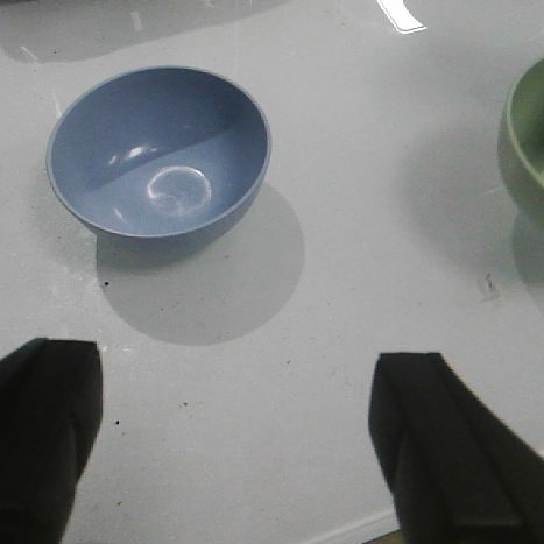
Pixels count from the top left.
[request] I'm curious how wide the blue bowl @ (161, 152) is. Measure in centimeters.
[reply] 13.4 cm.
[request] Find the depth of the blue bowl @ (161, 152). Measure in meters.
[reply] 0.408 m.
